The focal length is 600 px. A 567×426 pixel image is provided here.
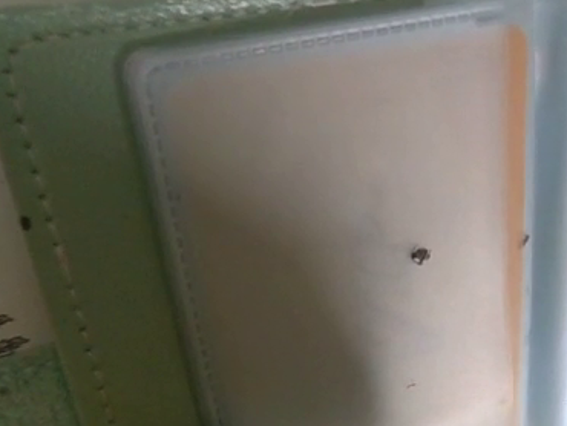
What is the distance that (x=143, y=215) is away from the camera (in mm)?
81

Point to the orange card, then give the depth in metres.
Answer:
(518, 120), 0.098 metres

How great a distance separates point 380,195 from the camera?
0.091m

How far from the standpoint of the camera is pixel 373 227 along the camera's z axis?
9.2cm

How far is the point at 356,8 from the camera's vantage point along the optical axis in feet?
0.278

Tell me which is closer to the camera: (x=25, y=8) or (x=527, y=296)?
(x=25, y=8)

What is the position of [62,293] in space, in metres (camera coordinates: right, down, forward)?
(-0.029, 0.011, 0.080)

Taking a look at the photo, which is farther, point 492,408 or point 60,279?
point 492,408

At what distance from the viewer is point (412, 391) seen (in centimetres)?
10.4

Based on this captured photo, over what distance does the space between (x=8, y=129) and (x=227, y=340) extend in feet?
0.134

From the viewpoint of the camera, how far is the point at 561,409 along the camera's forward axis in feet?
0.393

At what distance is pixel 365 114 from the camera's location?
88mm

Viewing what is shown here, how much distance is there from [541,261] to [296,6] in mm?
63

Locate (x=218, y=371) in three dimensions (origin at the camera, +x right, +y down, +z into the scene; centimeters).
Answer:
(-1.0, 2.4, 9.0)

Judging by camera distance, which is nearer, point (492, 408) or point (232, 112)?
point (232, 112)

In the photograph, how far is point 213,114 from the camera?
8.1cm
